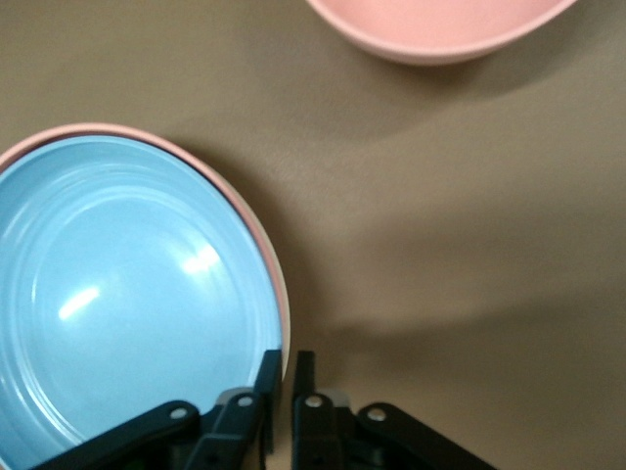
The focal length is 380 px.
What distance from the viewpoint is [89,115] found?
0.235 m

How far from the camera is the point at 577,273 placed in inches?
7.43

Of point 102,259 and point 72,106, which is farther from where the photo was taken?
point 72,106

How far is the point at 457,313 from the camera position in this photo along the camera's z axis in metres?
0.201

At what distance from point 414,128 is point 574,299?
0.119 metres

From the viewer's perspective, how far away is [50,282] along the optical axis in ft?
0.672

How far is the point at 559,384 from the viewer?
0.194m

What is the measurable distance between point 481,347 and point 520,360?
0.81 inches

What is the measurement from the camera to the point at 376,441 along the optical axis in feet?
0.338

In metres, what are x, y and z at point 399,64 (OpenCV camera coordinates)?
(0.044, -0.090, 0.197)

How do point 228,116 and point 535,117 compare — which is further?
point 228,116

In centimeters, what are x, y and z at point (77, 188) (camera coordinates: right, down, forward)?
(-12.3, -2.5, 19.4)

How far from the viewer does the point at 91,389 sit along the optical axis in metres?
0.206

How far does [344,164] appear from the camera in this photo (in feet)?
0.678

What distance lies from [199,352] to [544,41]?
0.235 metres

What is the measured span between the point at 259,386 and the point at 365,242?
103mm

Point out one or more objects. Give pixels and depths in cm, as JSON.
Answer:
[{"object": "round sky-blue plastic plate", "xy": [127, 304], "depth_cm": 20.3}]
